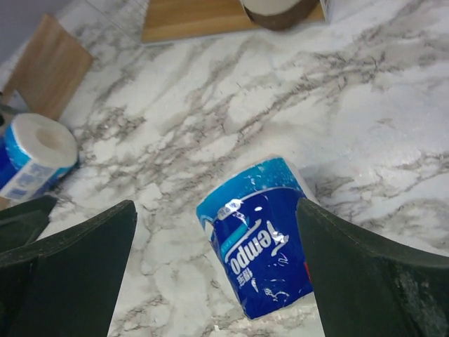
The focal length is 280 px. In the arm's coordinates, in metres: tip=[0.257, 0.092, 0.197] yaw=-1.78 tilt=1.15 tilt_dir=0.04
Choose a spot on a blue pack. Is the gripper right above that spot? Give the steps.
Blue pack: pixel (247, 217)
Spot straight below the gripper: (266, 213)
Gap right in the image ~ -0.016 m
Gap up in the image ~ -0.003 m
Image right, in the arm's axes = (cos(yaw), sin(yaw)) = (cos(-1.78), sin(-1.78)) = (-0.208, -0.978)
Image up, in the arm's axes = (-sin(yaw), cos(yaw)) = (0.978, -0.208)
Move = gap right * image right + gap up * image up = -0.016 * (-0.208, -0.978) + (-0.003) * (0.978, -0.208) = (0.000, 0.016) m
Target = tip + move = (0.257, 0.092) + (0.000, 0.016) = (0.257, 0.108) m
Distance to move = sqrt(0.000**2 + 0.016**2) = 0.016 m
Lined up (within 0.02 m)? 0.016 < 0.02, so yes
